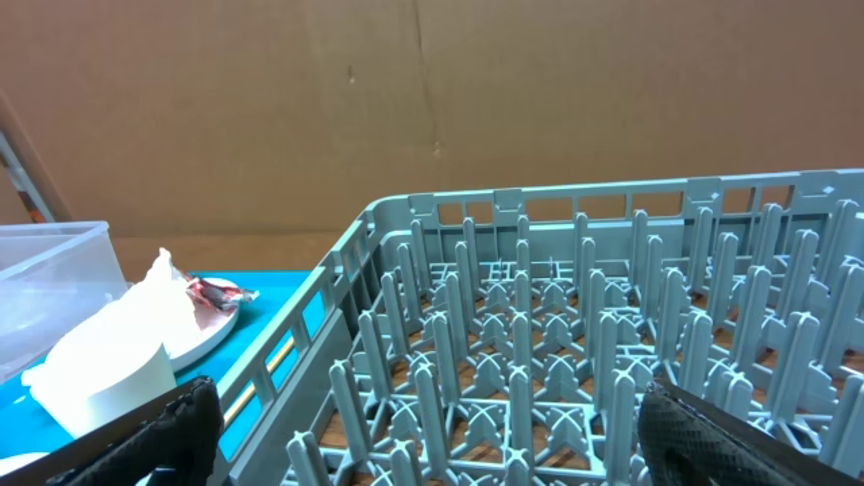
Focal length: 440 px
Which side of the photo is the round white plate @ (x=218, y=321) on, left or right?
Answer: left
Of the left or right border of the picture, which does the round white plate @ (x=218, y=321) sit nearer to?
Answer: left
